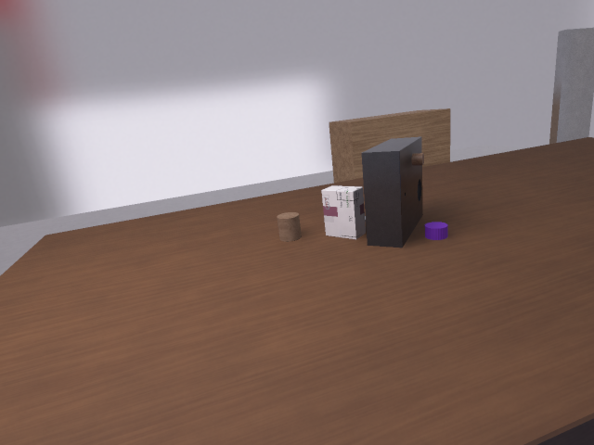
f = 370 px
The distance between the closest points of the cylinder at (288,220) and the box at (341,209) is 0.044 metres.
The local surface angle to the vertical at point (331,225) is 0 degrees.
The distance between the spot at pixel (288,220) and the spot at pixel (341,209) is 0.093 metres.
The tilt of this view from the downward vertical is 73 degrees.
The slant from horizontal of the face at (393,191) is 90 degrees.
